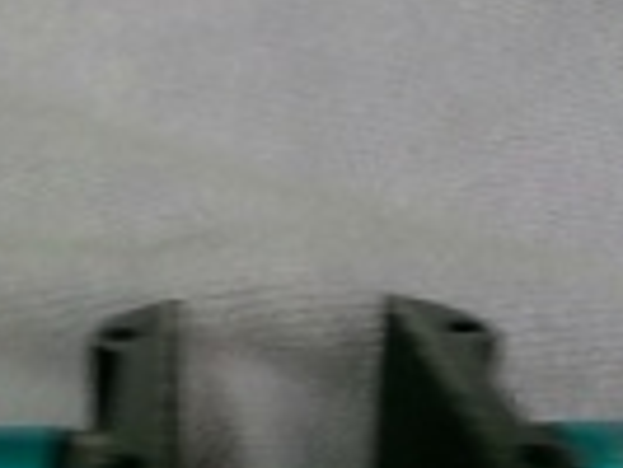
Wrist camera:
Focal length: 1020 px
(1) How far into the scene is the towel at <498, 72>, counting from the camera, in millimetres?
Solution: 159 mm, roughly.
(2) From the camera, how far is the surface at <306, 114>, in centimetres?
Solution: I'd estimate 16 cm.
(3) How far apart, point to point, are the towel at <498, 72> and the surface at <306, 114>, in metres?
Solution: 0.03 m
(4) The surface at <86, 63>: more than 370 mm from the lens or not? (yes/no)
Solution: No.
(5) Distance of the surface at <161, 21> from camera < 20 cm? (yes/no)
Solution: Yes.
